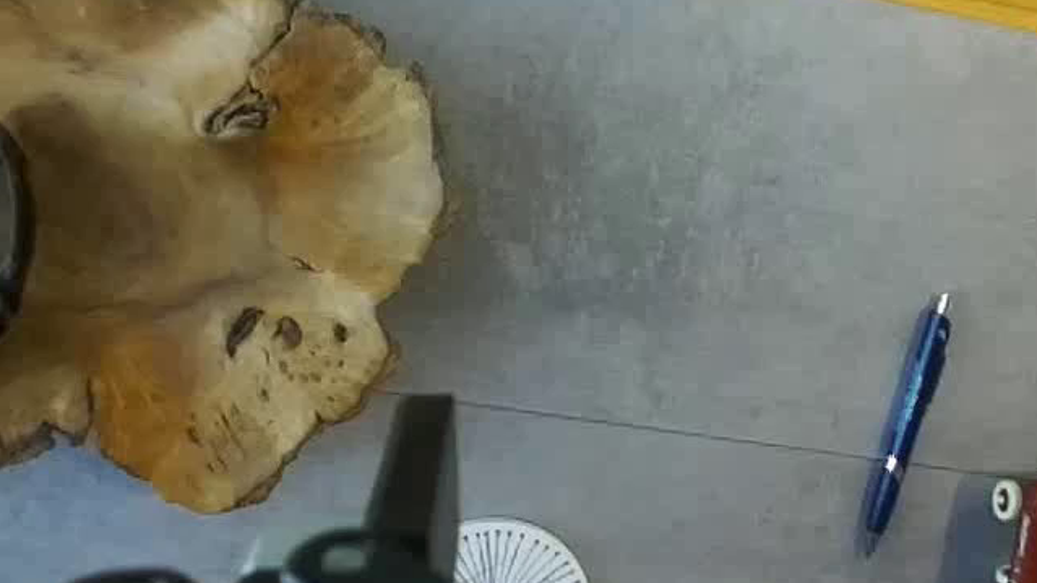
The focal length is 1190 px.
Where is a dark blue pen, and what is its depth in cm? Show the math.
Pixel: (927, 343)
Endpoints: (860, 553), (946, 295)
Apparent span = √((946 - 860)² + (553 - 295)²) = 272 px
True span ≈ 14.1 cm
Distance = focal length × true span / apparent span = 1190 × 14.1 / 272 = 61.7 cm
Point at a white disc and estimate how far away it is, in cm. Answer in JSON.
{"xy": [516, 567], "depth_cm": 58.4}
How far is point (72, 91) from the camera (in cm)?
48.8
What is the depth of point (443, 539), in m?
0.142
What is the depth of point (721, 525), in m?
0.603
